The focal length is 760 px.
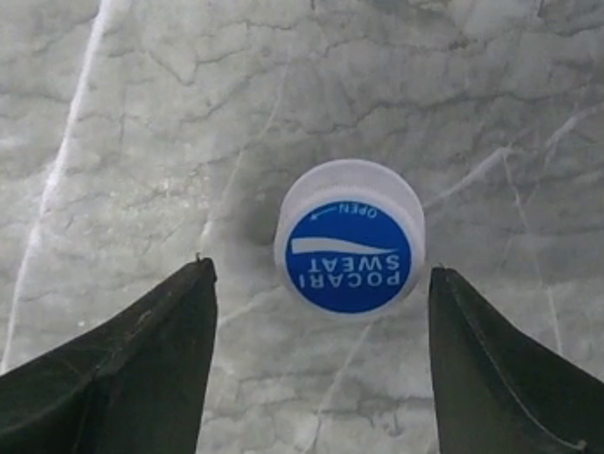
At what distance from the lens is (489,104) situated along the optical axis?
0.485ft

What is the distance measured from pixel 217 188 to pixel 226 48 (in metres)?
0.030

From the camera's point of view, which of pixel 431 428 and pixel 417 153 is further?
pixel 431 428

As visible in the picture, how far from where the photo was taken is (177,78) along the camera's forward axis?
0.498 feet

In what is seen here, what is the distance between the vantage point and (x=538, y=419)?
75 millimetres

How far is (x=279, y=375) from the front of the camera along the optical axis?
18.0 cm

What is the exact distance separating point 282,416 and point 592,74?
4.13 inches

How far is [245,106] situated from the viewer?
0.502 feet

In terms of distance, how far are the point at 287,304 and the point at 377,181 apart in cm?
3.9

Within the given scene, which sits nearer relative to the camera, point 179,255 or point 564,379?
point 564,379

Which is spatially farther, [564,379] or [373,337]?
[373,337]

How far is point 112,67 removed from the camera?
15.2cm

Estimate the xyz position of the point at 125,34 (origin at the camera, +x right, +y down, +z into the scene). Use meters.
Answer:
(-0.034, -0.038, 0.149)

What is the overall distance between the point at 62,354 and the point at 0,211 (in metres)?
0.078

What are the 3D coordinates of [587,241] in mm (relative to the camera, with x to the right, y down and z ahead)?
(61, 3, 158)

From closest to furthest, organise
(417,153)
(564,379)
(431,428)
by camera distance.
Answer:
1. (564,379)
2. (417,153)
3. (431,428)

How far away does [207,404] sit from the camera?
7.29 inches

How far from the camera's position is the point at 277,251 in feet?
0.498

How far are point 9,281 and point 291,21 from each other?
0.087m

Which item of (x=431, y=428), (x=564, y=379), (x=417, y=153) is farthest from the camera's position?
(x=431, y=428)

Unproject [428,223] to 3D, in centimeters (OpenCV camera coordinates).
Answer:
(2.7, -0.1, 16.0)

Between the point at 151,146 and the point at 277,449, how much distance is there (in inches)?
3.20

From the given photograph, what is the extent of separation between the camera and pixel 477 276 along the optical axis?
0.538 ft
